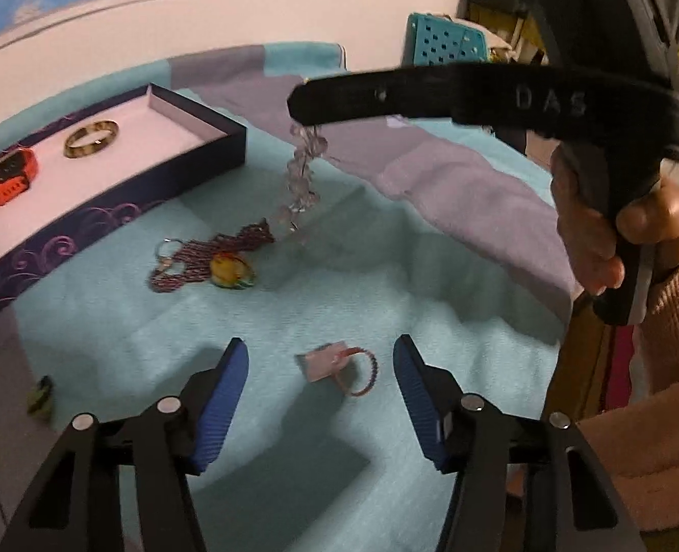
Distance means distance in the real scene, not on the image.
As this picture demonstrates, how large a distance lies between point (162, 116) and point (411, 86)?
0.299 m

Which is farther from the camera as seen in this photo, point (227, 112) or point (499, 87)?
point (227, 112)

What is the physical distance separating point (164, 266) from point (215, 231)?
3.8 centimetres

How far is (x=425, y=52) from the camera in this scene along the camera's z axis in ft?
2.224

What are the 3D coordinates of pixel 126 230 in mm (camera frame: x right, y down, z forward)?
(-133, -27, 162)

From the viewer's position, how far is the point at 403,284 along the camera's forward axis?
0.176 metres

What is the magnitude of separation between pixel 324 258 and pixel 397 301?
0.157 ft

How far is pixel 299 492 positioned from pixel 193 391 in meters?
0.060

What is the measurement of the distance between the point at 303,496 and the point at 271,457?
0.020 metres

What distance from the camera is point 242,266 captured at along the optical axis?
0.154 m

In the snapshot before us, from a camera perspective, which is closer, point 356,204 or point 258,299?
point 258,299

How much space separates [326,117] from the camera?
0.102 meters

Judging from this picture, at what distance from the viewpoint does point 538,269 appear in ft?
0.689

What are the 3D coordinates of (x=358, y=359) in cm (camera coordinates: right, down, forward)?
(0.9, 3.9, 14.2)

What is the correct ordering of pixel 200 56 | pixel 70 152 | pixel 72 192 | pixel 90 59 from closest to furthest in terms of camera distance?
pixel 72 192 → pixel 70 152 → pixel 90 59 → pixel 200 56

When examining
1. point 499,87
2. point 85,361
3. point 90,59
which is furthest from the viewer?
point 90,59

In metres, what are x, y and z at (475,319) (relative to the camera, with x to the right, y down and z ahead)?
(0.079, 0.026, 0.168)

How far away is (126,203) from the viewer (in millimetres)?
156

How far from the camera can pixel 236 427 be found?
111 millimetres

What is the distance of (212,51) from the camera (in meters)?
0.346

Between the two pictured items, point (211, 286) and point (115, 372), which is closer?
point (115, 372)

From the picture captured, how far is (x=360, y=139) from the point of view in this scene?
0.288m

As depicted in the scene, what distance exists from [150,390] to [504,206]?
0.980 feet
